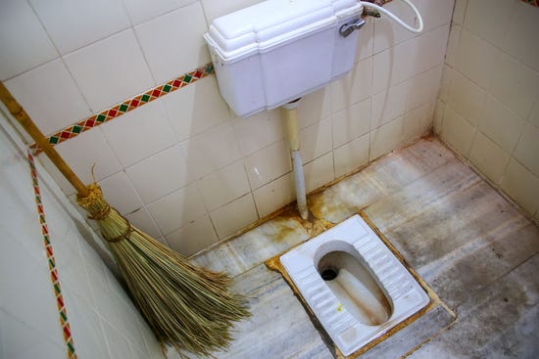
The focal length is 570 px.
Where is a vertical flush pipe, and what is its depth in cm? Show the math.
Position in the image: (296, 155)
Edges: (289, 103), (304, 218)
Size in pixels = sqrt((304 - 289)**2 + (218 - 103)**2) = 116 px
True size ~ 38.4 cm
Distance from the camera = focal length * true size / size in pixels = 570 * 38.4 / 116 = 188.7 cm
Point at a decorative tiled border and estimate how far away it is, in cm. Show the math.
Position in the image: (128, 105)
Edges: (32, 150), (213, 66)
Size in pixels = sqrt((213 - 32)**2 + (150 - 66)**2) = 200 px
True size ~ 54.7 cm
Distance from the camera = focal length * true size / size in pixels = 570 * 54.7 / 200 = 155.9 cm
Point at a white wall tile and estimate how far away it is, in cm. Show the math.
Position in the image: (110, 70)
Edges: (74, 79), (145, 62)
Size in pixels = sqrt((145 - 74)**2 + (79 - 62)**2) = 73 px
True size ~ 18.9 cm
Distance from the camera = focal length * true size / size in pixels = 570 * 18.9 / 73 = 147.6 cm
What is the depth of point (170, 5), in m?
1.456
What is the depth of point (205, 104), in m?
1.689
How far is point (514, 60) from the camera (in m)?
1.822
